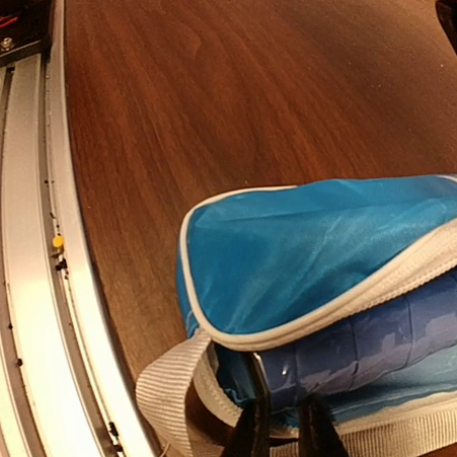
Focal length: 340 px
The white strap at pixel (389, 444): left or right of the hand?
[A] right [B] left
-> A
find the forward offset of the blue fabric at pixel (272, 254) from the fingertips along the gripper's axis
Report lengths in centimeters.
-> 1.9cm
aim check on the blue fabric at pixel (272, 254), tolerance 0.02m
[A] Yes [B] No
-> B
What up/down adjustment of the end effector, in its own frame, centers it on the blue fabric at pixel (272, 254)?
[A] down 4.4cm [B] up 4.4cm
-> B
